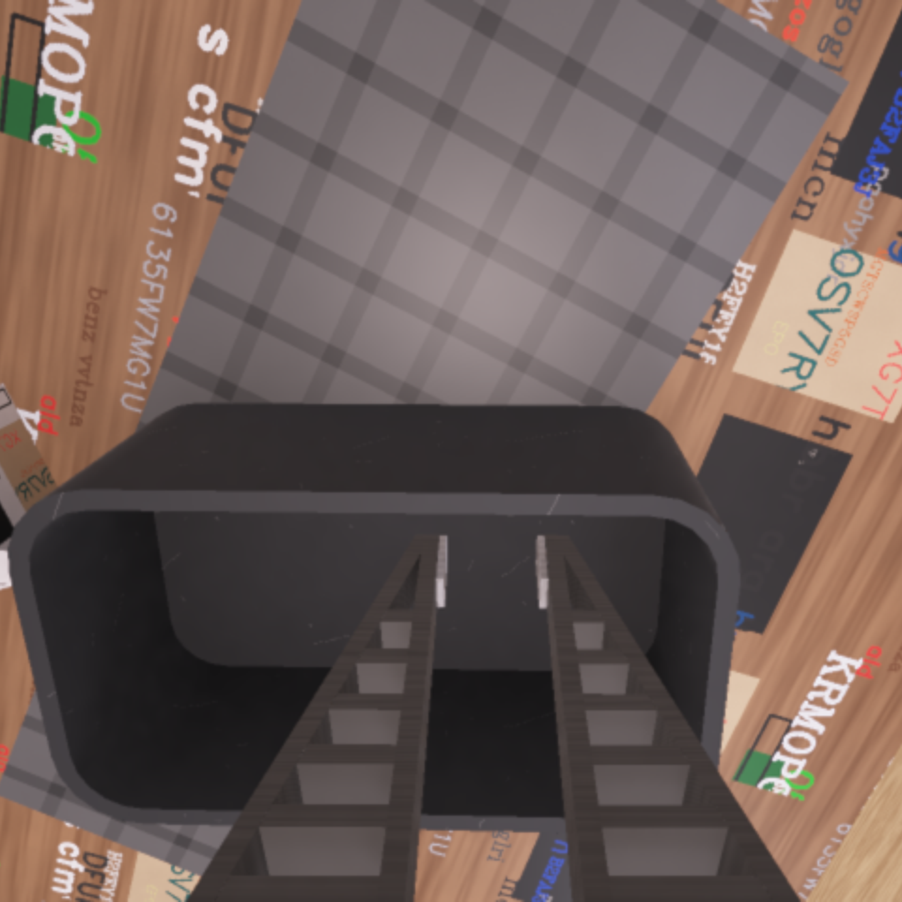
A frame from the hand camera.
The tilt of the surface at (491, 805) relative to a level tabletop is 90°.
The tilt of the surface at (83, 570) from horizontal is 90°.
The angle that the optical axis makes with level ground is 70°.
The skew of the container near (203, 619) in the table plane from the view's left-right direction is 1°.
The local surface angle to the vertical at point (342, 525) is 90°.
